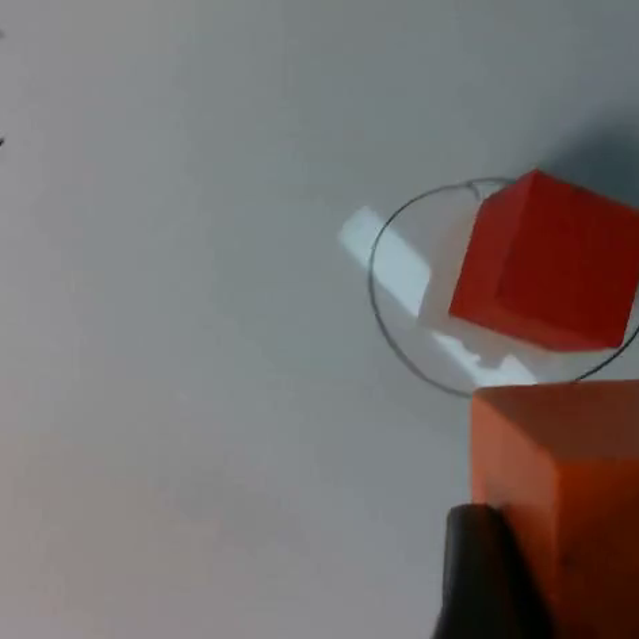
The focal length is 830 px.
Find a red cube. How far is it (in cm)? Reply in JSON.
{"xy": [551, 270], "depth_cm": 28.4}
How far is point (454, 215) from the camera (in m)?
0.341
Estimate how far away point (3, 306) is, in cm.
30.4
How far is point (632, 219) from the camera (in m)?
0.291
